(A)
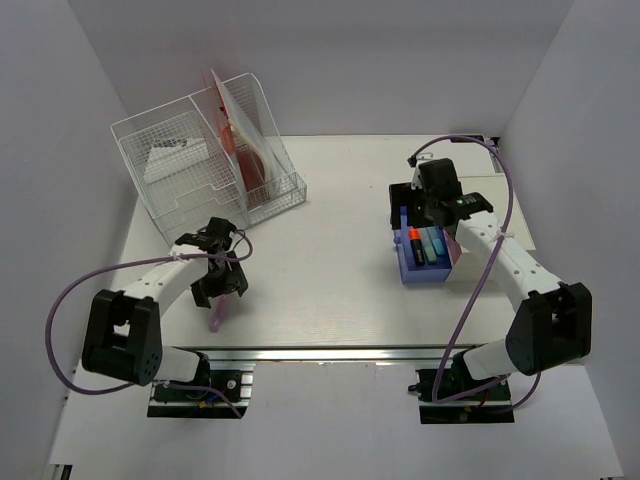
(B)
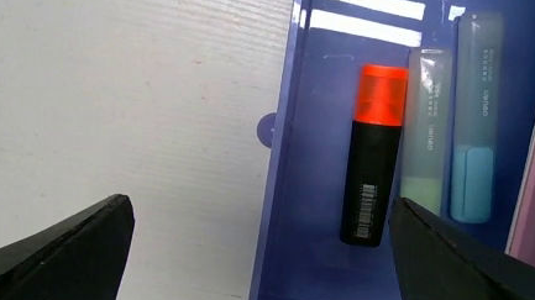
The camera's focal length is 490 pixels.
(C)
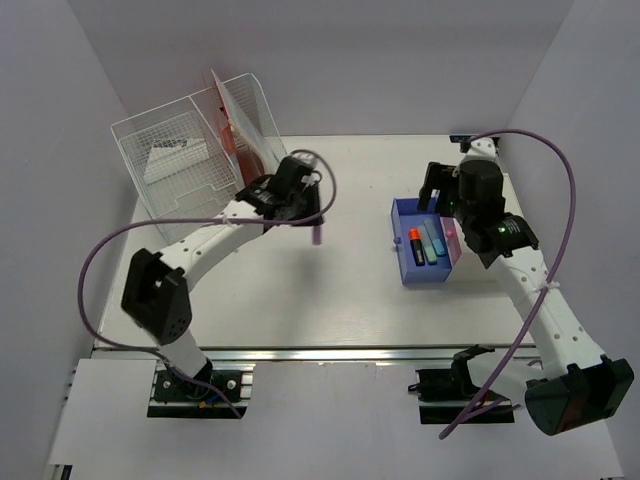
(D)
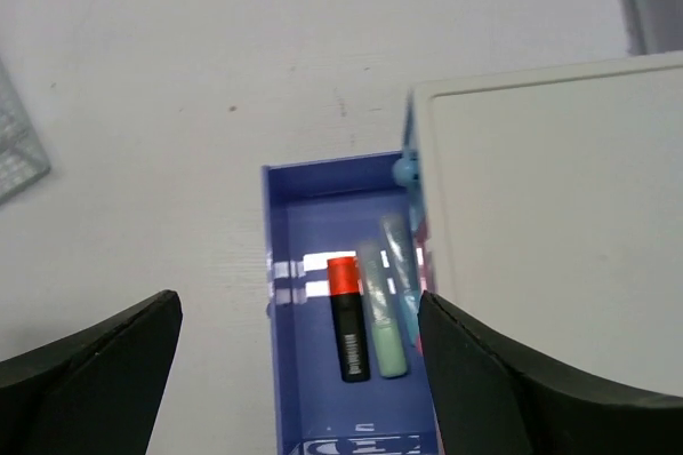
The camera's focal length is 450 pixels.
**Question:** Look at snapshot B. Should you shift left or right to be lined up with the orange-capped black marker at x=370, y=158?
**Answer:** Right

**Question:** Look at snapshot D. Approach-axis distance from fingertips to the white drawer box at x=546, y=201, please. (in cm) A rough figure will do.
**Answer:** 9 cm

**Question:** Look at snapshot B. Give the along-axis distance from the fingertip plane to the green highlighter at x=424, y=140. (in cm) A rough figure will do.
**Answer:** 10 cm

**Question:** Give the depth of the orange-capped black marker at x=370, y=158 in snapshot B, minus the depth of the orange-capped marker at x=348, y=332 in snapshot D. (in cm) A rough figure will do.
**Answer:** -11 cm

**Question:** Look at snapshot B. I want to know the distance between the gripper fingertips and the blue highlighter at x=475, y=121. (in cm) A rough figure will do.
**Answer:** 17 cm

